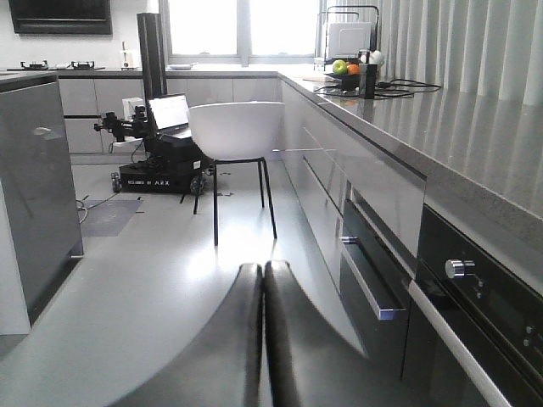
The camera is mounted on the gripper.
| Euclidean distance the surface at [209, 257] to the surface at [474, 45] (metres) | 1.61 |
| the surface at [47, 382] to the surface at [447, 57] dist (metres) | 2.12 |
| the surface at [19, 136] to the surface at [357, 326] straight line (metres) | 1.44 |
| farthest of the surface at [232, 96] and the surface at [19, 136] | surface at [232, 96] |
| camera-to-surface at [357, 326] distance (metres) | 1.45 |
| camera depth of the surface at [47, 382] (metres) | 1.39 |
